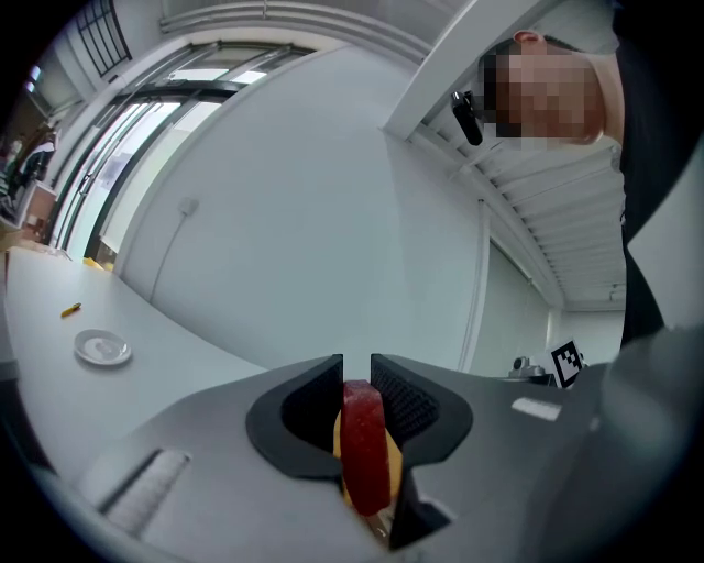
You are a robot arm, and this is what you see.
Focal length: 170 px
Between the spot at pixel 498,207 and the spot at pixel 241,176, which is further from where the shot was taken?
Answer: It would be the spot at pixel 498,207.
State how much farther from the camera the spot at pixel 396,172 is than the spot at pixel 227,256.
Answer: 13.6 inches behind.
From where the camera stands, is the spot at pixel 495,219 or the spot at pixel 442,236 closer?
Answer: The nearer one is the spot at pixel 442,236.
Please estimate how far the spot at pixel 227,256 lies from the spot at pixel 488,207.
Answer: I get 82.4 inches.
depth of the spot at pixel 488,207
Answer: Maybe 51.2 inches.
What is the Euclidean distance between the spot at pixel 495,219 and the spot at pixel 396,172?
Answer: About 47.8 inches apart.
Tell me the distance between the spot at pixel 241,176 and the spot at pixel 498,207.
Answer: Estimated: 81.2 inches.
